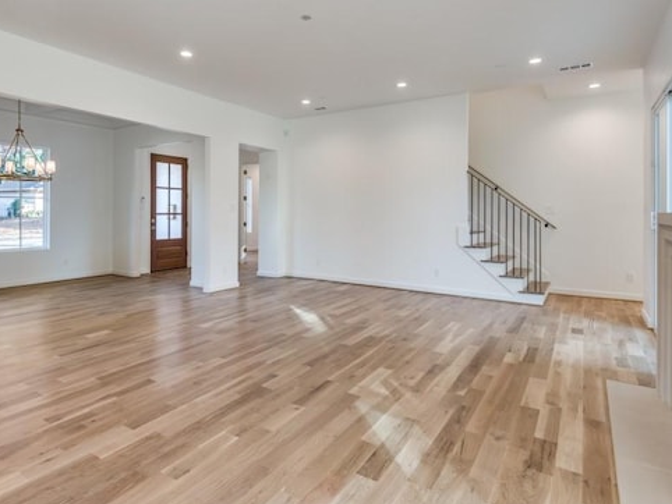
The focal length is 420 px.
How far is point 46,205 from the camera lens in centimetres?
730

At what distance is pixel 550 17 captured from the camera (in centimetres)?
383

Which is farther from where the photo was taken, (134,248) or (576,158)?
(134,248)

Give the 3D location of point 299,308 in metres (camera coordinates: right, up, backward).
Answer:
(-0.52, -0.74, -5.65)

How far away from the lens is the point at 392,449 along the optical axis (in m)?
2.39

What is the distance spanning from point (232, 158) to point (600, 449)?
609 centimetres

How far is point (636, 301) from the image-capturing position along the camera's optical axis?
254 inches

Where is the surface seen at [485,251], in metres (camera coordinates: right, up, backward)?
(2.25, 0.04, -6.54)

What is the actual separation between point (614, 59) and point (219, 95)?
5.22 meters

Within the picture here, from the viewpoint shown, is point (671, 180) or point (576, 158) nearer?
point (671, 180)

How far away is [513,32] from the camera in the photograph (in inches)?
163

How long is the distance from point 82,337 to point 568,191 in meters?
7.01

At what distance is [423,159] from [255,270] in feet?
14.3

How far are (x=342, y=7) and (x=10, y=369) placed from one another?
4.15 m

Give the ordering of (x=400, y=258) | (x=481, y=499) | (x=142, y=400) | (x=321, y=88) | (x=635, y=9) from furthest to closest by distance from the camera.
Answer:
(x=400, y=258) → (x=321, y=88) → (x=635, y=9) → (x=142, y=400) → (x=481, y=499)

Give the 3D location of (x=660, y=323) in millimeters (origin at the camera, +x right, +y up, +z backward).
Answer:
(2143, -462, -2994)

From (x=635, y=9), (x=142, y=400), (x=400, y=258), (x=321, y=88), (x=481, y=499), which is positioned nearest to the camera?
(x=481, y=499)

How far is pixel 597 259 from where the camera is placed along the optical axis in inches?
263

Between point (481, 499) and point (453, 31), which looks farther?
point (453, 31)

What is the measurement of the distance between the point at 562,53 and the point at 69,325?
640 cm

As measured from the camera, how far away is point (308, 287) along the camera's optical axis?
7.17 m

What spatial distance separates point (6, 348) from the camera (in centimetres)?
379

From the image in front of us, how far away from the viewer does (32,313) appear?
5.12 m
